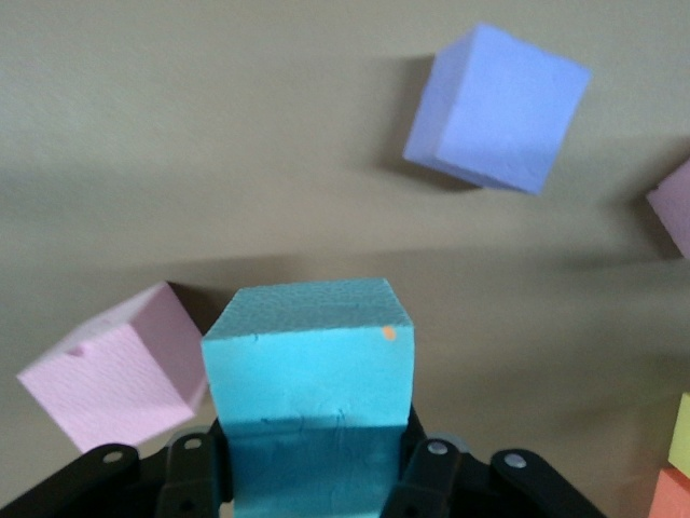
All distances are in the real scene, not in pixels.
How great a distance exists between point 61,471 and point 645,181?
336 millimetres

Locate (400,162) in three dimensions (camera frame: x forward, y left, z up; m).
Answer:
(0.254, -0.032, 0.062)

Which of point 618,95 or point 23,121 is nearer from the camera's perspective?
point 23,121

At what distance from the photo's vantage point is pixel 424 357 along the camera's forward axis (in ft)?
0.955

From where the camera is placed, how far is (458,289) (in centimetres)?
28.0

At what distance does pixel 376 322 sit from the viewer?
0.388 ft

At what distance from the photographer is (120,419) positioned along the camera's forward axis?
21.1cm

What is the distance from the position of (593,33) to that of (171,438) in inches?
11.82

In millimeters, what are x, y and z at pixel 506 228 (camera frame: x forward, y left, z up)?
(273, -103, 23)

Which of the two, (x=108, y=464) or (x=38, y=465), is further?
(x=38, y=465)

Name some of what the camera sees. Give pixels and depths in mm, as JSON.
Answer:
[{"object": "light blue cube", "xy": [307, 362], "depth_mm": 115}]

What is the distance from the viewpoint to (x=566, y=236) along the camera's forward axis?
11.00 inches

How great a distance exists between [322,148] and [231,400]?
0.555 feet

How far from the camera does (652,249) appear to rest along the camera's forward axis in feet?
0.949

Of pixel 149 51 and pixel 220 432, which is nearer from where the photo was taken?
pixel 220 432

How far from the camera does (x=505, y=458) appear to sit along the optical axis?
0.358ft

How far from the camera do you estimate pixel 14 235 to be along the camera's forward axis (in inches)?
9.45
